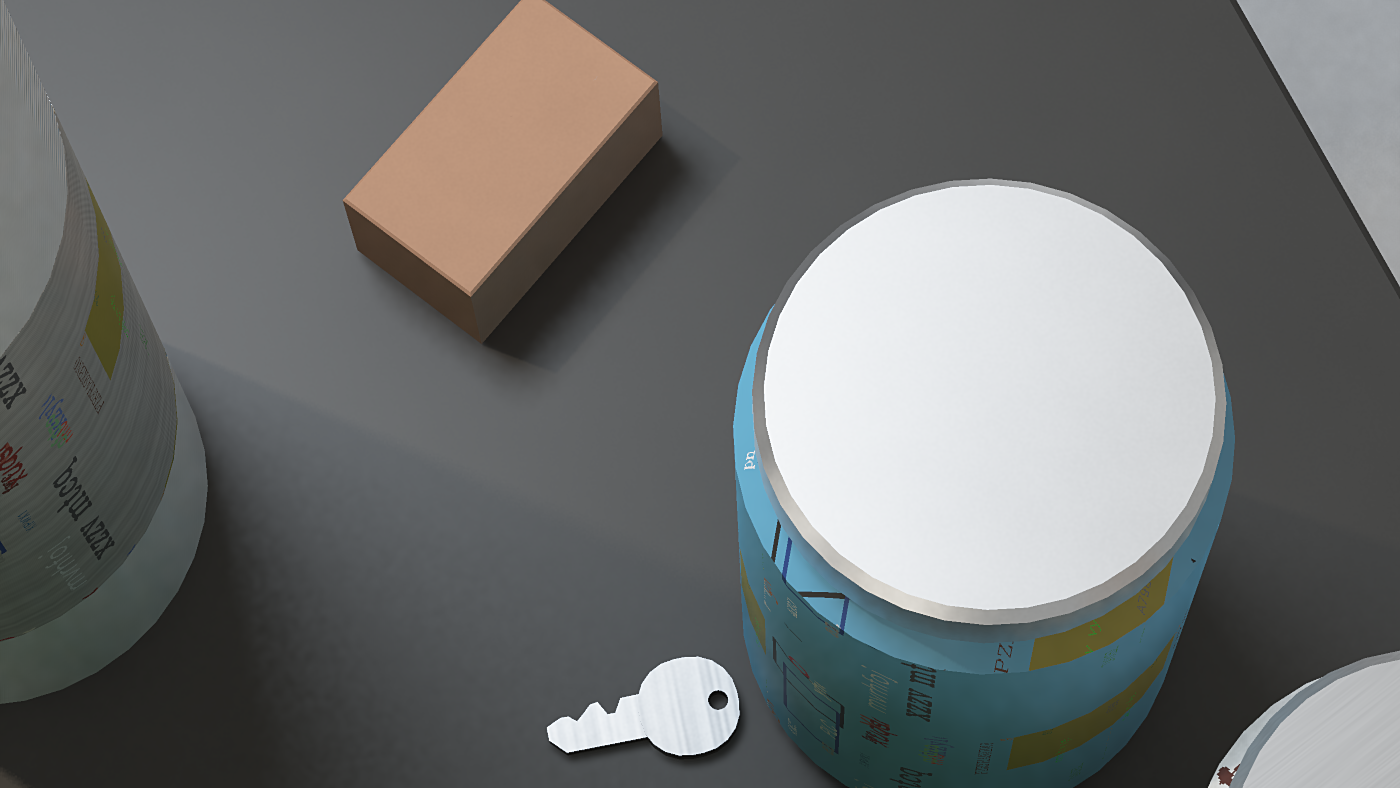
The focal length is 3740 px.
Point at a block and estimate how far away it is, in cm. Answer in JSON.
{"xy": [505, 166], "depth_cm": 75.0}
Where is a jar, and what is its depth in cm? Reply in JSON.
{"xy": [976, 487], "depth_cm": 61.6}
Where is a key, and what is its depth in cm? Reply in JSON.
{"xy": [660, 714], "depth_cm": 73.7}
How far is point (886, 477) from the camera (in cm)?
61.7
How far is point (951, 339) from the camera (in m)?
0.625
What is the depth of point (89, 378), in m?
0.646
